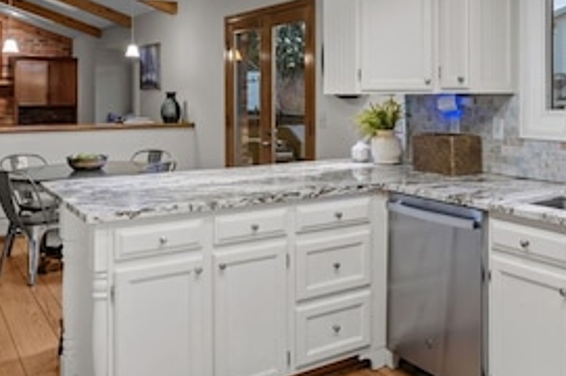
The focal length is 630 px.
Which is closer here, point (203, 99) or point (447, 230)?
point (447, 230)

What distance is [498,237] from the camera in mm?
2463

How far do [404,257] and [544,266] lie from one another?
78 cm

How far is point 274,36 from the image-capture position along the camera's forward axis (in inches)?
209

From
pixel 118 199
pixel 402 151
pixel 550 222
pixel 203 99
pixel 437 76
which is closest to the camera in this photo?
pixel 550 222

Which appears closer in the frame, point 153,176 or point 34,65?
point 153,176

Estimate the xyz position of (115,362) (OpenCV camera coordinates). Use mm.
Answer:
(-587, 612, 2498)

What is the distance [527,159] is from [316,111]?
1.99 metres

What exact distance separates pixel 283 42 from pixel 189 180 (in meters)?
2.40

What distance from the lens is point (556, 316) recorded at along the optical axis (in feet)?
7.44

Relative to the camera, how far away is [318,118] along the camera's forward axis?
15.6 ft

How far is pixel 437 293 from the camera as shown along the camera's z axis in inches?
110

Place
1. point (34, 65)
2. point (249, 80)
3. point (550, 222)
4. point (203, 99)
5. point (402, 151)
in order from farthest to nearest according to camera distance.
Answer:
point (34, 65) → point (203, 99) → point (249, 80) → point (402, 151) → point (550, 222)

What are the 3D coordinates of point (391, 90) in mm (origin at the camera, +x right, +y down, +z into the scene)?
(594, -529, 3356)

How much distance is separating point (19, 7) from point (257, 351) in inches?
374

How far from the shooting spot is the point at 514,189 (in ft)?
9.03

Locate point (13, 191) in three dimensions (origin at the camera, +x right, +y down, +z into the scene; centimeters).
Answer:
(-192, -1, 491)

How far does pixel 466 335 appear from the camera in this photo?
267 centimetres

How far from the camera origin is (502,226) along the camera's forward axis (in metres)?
2.44

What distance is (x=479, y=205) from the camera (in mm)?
2511

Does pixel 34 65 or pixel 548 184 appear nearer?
pixel 548 184

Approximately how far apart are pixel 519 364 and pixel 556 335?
0.23 meters

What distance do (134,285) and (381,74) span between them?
1.70 m
